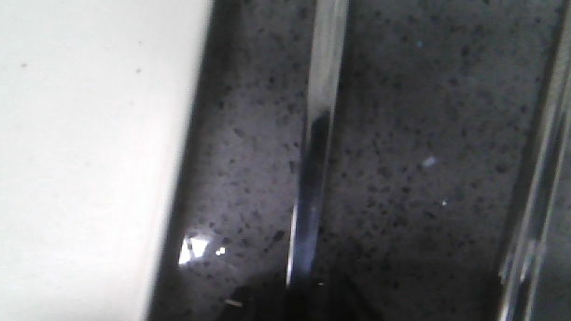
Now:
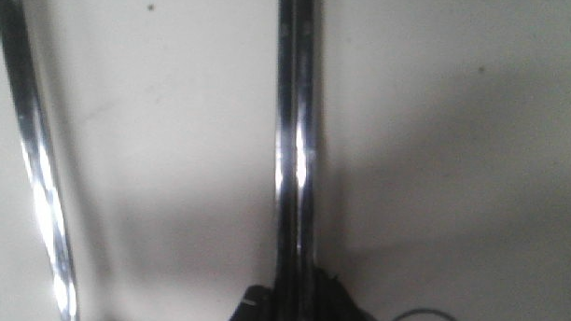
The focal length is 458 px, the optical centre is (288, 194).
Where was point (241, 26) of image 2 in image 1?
out of view
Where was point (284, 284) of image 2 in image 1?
moved
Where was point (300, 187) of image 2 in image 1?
moved
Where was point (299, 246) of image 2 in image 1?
moved
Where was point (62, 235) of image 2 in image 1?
out of view
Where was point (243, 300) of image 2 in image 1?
on the gripper
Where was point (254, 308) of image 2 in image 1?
on the gripper
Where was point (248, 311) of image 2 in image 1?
on the gripper
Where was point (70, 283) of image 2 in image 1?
out of view
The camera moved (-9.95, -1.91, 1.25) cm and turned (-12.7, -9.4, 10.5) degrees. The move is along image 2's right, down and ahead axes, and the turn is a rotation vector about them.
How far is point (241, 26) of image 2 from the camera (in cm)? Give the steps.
Match in image 1: out of view, so can't triangulate
Depth by eye ≈ 10.7 cm
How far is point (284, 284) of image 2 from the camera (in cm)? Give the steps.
Match in image 1: it moved, so can't triangulate
Depth by eye ≈ 11.9 cm
